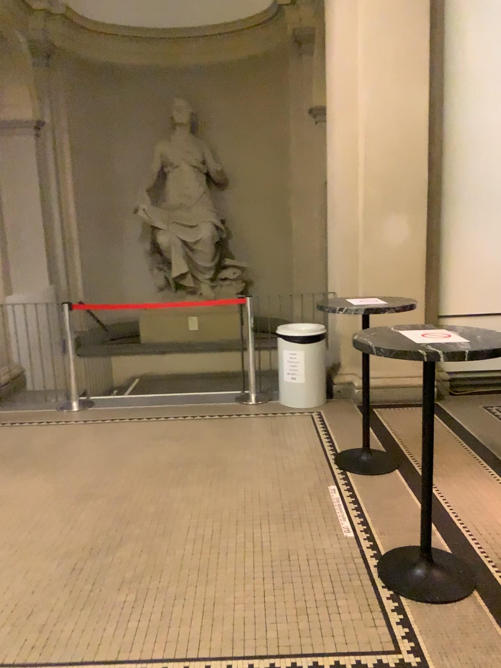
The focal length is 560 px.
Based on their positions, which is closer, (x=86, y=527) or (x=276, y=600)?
(x=276, y=600)

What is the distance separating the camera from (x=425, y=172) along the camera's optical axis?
4.91m

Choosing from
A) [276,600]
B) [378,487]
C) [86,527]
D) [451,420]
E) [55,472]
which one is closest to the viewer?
[276,600]

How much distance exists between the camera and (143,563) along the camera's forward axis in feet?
8.89

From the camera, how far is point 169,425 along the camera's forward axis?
4730mm

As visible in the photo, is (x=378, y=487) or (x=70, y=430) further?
(x=70, y=430)

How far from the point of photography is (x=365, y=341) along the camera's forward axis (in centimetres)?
226

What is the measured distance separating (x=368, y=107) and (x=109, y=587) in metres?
4.15

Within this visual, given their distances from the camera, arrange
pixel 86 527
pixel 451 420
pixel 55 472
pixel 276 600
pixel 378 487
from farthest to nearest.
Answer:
pixel 451 420 > pixel 55 472 > pixel 378 487 > pixel 86 527 > pixel 276 600

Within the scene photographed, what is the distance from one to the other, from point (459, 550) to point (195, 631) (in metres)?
1.34

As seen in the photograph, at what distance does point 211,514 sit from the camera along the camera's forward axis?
3.18 metres

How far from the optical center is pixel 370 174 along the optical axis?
4871 mm

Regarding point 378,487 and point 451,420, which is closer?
point 378,487

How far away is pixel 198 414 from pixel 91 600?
2.55 metres

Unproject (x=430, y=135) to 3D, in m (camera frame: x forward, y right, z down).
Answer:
(4.91, 1.60, -1.68)

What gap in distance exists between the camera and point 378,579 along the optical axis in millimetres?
2479

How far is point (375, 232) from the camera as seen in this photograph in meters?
4.98

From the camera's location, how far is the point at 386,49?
4.70 meters

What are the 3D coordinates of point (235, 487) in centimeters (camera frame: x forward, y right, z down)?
(350, -9, 102)

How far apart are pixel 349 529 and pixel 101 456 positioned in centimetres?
198

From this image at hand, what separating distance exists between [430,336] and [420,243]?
9.53 feet

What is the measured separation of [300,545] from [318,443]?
4.58ft

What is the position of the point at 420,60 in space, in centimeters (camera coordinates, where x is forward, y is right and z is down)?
(473, 145, -227)
